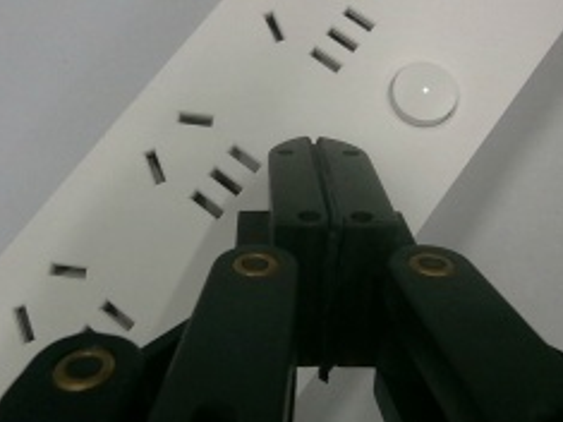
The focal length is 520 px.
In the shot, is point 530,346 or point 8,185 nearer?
point 530,346

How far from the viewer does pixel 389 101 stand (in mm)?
116

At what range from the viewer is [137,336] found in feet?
0.350

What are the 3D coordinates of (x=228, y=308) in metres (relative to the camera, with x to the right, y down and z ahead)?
(-0.007, 0.013, 0.068)

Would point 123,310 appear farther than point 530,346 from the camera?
Yes

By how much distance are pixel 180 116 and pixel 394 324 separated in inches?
2.70

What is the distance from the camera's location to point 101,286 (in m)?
0.109

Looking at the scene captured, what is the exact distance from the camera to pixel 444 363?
0.061 m

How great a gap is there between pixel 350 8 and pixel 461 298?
0.257ft

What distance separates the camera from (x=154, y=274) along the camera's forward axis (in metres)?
0.109

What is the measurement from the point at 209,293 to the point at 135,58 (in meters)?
0.106

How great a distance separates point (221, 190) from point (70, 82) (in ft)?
0.233

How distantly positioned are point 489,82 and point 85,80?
0.111 metres

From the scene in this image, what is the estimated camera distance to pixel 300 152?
3.95 inches

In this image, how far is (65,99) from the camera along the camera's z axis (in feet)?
0.495

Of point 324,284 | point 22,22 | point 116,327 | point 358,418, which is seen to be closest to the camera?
point 324,284

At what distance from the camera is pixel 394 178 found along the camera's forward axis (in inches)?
4.45

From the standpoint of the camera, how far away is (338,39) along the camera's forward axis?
12.0cm

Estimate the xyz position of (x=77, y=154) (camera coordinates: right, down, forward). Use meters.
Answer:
(-0.058, -0.016, 0.147)

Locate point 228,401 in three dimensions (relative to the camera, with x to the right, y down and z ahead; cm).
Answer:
(-0.6, 2.0, 5.4)

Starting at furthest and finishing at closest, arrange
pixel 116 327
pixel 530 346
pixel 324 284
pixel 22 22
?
pixel 22 22 > pixel 116 327 > pixel 324 284 > pixel 530 346

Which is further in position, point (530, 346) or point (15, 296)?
point (15, 296)

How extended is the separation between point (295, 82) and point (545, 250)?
0.082 meters
